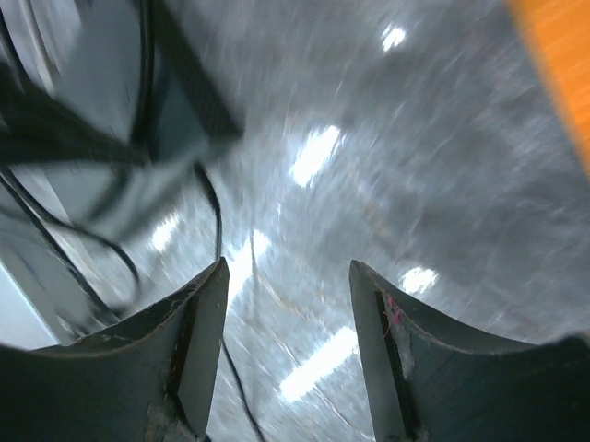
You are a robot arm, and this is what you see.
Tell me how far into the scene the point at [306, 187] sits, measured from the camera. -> 0.176 m
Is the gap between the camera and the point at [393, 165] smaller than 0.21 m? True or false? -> true
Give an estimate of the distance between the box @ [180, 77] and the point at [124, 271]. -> 0.181 m
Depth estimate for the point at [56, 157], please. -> 0.141 m
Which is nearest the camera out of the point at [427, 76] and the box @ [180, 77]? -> the point at [427, 76]
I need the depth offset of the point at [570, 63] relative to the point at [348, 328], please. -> -0.077 m
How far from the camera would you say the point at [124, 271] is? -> 0.291 m
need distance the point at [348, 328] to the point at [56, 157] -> 0.153 m
